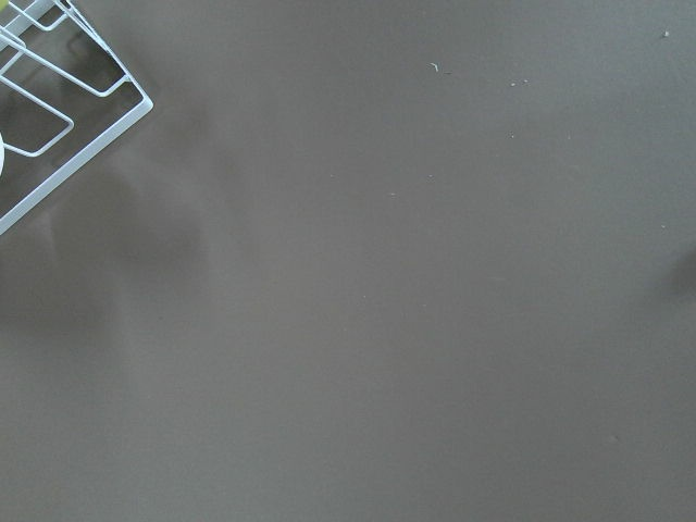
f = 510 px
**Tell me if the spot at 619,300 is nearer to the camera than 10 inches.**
No

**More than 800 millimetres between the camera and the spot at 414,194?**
No

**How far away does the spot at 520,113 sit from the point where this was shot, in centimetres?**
Close to 38.4 centimetres.

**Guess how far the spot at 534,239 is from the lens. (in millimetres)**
The depth is 374 millimetres.

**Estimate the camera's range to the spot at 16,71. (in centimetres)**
Approximately 41.6 centimetres.

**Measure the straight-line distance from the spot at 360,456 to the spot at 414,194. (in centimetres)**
My estimate is 19.8 centimetres.

